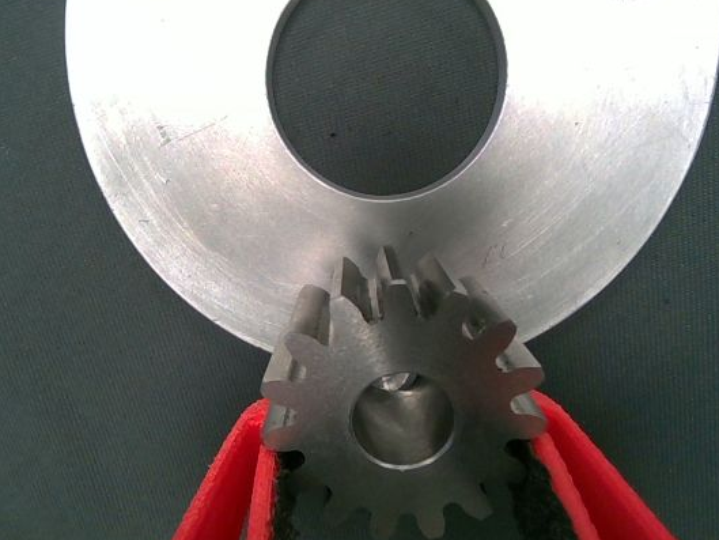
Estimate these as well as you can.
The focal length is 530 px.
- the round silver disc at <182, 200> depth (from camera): 4.8 in
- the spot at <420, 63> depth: 4.7 in
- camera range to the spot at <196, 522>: 2.6 in
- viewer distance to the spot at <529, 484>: 3.0 in
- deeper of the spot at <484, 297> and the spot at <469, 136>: the spot at <469, 136>
